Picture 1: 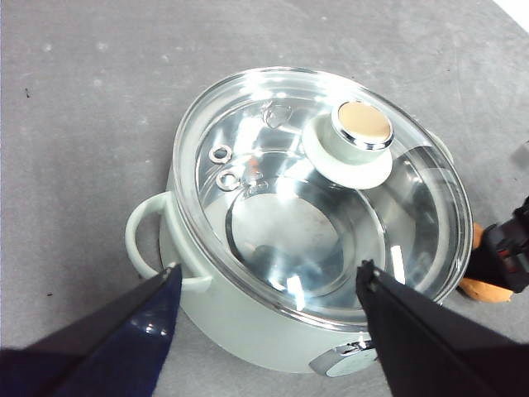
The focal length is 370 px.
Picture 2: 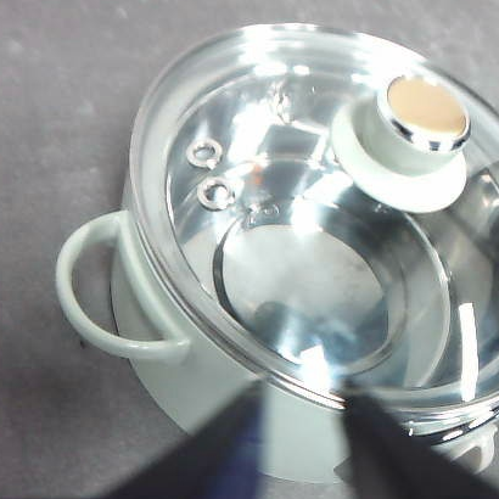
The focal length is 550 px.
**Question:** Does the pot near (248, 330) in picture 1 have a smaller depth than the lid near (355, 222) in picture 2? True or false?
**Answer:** true

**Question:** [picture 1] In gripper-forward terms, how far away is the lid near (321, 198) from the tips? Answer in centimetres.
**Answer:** roughly 27.6 cm

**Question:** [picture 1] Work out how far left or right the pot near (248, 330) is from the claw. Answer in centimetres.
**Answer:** 1.6 cm to the left

